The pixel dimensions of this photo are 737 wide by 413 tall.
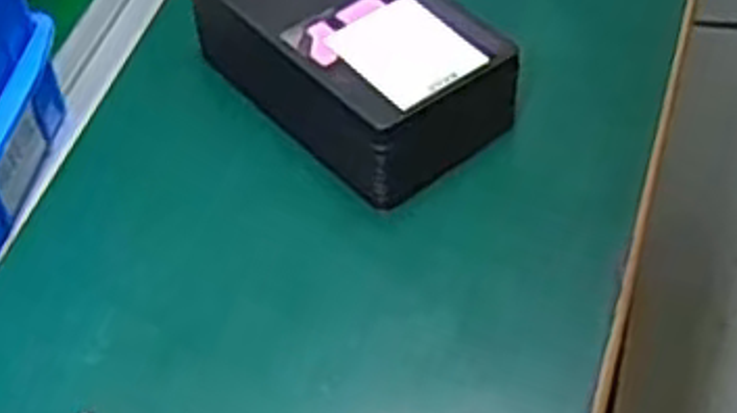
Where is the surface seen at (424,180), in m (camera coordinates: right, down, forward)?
(0.028, -0.013, 0.591)

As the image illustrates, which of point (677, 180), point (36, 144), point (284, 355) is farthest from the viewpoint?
point (677, 180)

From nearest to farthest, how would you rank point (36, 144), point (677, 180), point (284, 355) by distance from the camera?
point (284, 355), point (36, 144), point (677, 180)

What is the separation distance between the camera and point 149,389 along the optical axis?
53.4 centimetres

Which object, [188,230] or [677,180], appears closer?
[188,230]

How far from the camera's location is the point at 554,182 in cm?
62.4

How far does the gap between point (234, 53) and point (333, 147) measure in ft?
0.273

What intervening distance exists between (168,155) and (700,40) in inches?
25.73

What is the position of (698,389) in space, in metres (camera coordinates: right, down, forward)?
(0.373, 0.207, 1.358)

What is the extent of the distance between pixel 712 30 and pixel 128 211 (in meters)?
0.685

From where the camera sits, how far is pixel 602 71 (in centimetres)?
67.6

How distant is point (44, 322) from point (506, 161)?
247 millimetres

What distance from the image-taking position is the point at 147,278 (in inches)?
22.30

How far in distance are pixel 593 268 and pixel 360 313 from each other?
0.121 metres

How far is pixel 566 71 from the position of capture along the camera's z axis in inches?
26.48

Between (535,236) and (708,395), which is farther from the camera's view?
(708,395)

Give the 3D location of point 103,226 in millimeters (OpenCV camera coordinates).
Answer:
(-131, 10, 579)

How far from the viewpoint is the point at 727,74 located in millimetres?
1148

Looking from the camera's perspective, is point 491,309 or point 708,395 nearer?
point 491,309

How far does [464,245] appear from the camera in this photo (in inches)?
22.96

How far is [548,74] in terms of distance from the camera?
0.666 m

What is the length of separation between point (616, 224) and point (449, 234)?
93mm

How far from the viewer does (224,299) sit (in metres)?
0.564
